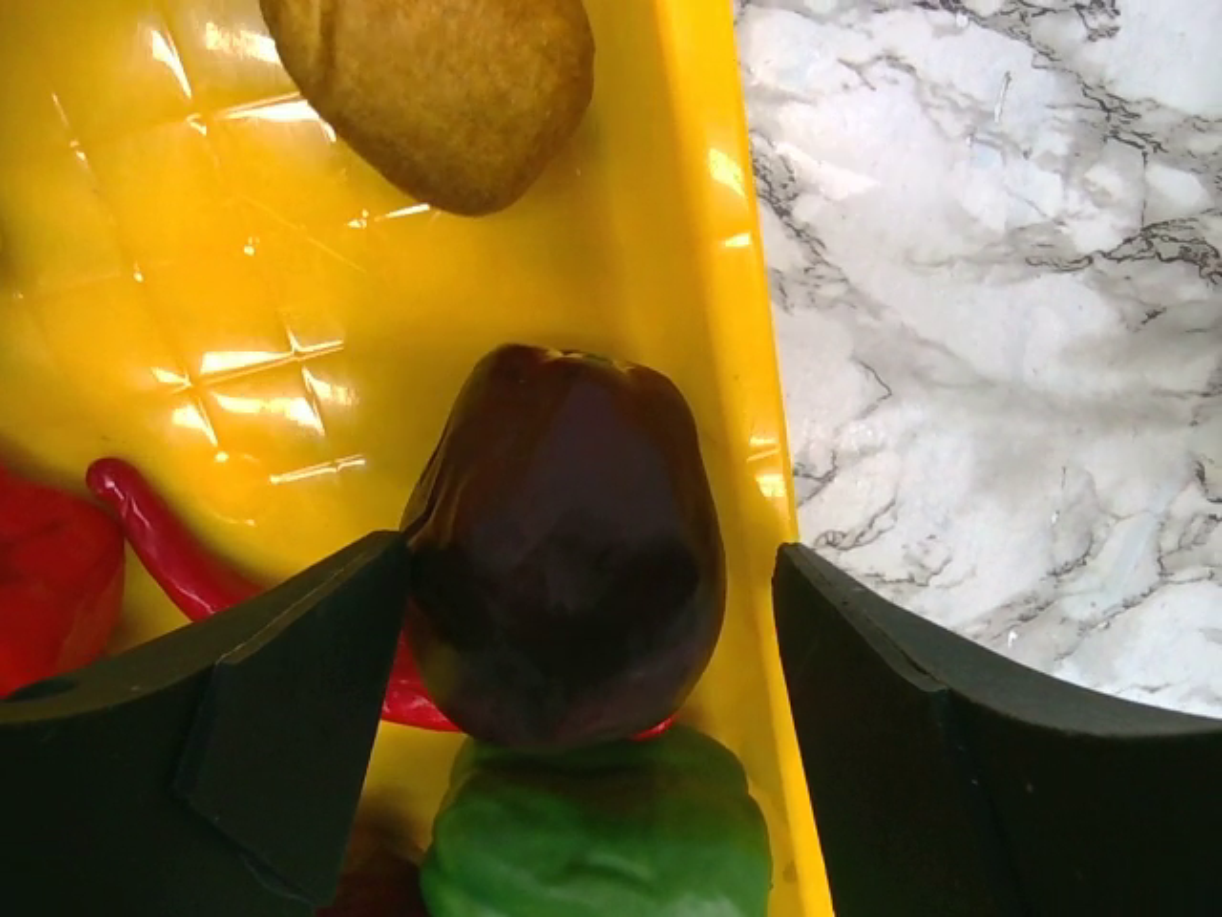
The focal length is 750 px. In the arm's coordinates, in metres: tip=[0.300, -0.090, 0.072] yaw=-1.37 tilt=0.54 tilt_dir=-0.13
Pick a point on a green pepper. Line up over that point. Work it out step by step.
Green pepper: pixel (625, 830)
Spot straight below the gripper: (584, 561)
Error right in the image ≈ 0.010 m
Error up in the image ≈ -0.080 m
Image right, in the arm's axes = (cos(yaw), sin(yaw)) = (cos(-1.37), sin(-1.37)) = (0.199, -0.980)
Image up, in the arm's axes = (-sin(yaw), cos(yaw)) = (0.980, 0.199)
Move = error right × image right + error up × image up = 0.010 × (0.199, -0.980) + (-0.080) × (0.980, 0.199) = (-0.076, -0.026) m
New position = tip + move = (0.300, -0.090) + (-0.076, -0.026) = (0.224, -0.116) m
Distance to move = √((-0.076)² + (-0.026)²) = 0.080 m
Already lined up (within 0.02 m)? 0.080 ≥ 0.02, so no
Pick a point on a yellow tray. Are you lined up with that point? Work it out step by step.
Yellow tray: pixel (235, 316)
Spot straight below the gripper: (584, 561)
Error right in the image ≈ -0.073 m
Error up in the image ≈ 0.041 m
Image right, in the arm's axes = (cos(yaw), sin(yaw)) = (cos(-1.37), sin(-1.37)) = (0.199, -0.980)
Image up, in the arm's axes = (-sin(yaw), cos(yaw)) = (0.980, 0.199)
Move = error right × image right + error up × image up = -0.073 × (0.199, -0.980) + 0.041 × (0.980, 0.199) = (0.026, 0.080) m
New position = tip + move = (0.300, -0.090) + (0.026, 0.080) = (0.326, -0.010) m
Distance to move = √(0.026² + 0.080²) = 0.084 m
Lined up (within 0.02 m)? 0.084 ≥ 0.02, so no
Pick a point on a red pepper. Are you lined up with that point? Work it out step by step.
Red pepper: pixel (62, 545)
Spot straight below the gripper: (584, 561)
Error right in the image ≈ -0.111 m
Error up in the image ≈ -0.004 m
Image right, in the arm's axes = (cos(yaw), sin(yaw)) = (cos(-1.37), sin(-1.37)) = (0.199, -0.980)
Image up, in the arm's axes = (-sin(yaw), cos(yaw)) = (0.980, 0.199)
Move = error right × image right + error up × image up = -0.111 × (0.199, -0.980) + (-0.004) × (0.980, 0.199) = (-0.026, 0.108) m
New position = tip + move = (0.300, -0.090) + (-0.026, 0.108) = (0.274, 0.018) m
Distance to move = √((-0.026)² + 0.108²) = 0.111 m
Lined up (within 0.02 m)? 0.111 ≥ 0.02, so no
